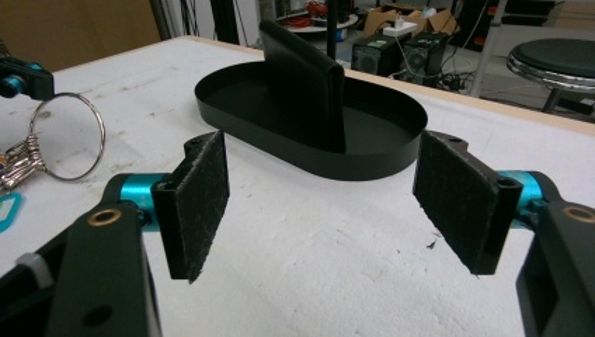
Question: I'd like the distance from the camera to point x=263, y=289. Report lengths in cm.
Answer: That's 19.7 cm.

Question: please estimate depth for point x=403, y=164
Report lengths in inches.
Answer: It's 11.1 in away.

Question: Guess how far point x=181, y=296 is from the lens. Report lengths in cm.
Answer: Roughly 19.5 cm from the viewpoint.

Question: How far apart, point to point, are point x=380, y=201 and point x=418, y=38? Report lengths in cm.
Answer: I'd say 172.6 cm.

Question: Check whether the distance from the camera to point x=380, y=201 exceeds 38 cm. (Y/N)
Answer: N.

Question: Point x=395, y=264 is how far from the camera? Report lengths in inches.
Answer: Estimated at 8.2 in.

